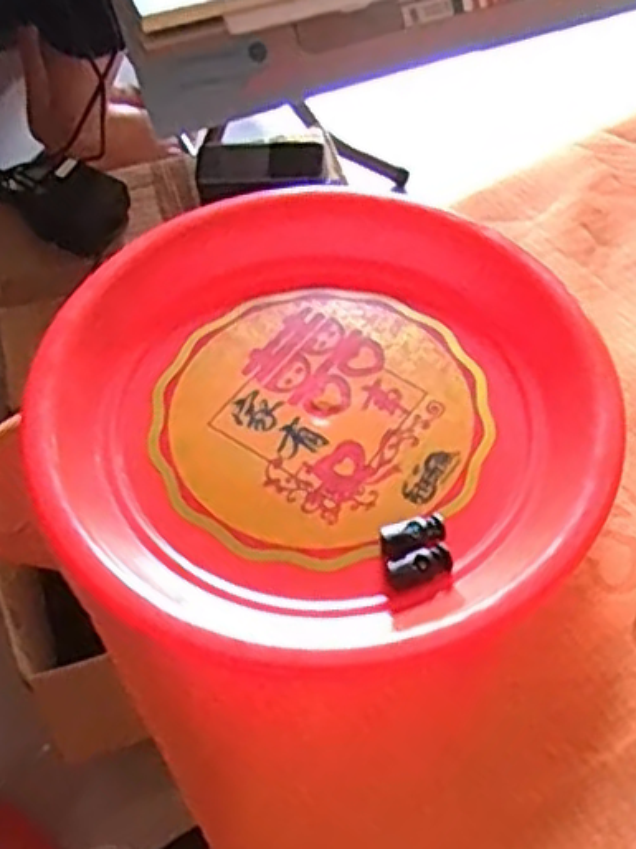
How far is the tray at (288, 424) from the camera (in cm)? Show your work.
Endpoints: (24, 424), (626, 424)
Physical size: about 27.7 cm
Size in the image = 626 - 24 = 602 px
Focal length: about 950 px
Distance from the camera = focal length * physical size / size in the image = 950 * 27.7 / 602 = 43.7 cm
